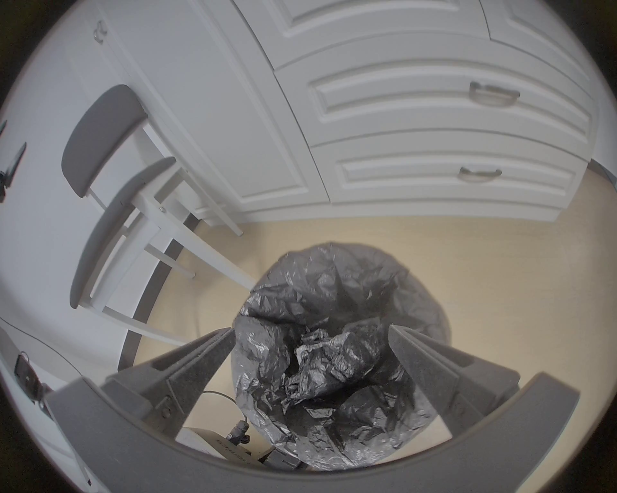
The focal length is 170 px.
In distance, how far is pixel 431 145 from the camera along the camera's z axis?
262mm

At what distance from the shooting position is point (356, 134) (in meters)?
0.303

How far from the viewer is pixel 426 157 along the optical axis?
28.8 cm

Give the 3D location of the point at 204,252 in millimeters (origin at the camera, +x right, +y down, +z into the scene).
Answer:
(-210, 11, 303)

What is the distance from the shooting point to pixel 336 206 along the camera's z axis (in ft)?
1.695

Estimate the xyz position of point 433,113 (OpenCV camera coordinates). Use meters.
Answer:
(0.231, -0.245, 0.208)

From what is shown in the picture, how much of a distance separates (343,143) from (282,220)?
40.8 cm

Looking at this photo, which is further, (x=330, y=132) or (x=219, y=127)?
(x=219, y=127)

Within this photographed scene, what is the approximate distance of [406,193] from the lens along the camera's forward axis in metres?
0.386

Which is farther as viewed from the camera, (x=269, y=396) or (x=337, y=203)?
(x=337, y=203)

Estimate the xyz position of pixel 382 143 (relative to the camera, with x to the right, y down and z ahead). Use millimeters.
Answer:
(156, -218, 301)

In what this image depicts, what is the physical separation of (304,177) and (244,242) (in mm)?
412

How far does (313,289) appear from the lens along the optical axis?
0.205 meters

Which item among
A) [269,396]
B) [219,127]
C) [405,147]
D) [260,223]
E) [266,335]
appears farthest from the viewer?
[260,223]

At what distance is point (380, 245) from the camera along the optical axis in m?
0.448

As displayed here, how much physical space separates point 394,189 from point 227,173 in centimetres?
51.7

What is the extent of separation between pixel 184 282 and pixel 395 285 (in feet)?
3.065

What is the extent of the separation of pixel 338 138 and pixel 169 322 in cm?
98.9

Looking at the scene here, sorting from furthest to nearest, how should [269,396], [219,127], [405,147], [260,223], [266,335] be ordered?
[260,223] → [219,127] → [405,147] → [266,335] → [269,396]

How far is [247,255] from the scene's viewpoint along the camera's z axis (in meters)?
0.643

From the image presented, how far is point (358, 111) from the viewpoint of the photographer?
0.853 ft

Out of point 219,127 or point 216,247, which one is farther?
point 216,247

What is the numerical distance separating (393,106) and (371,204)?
276 mm
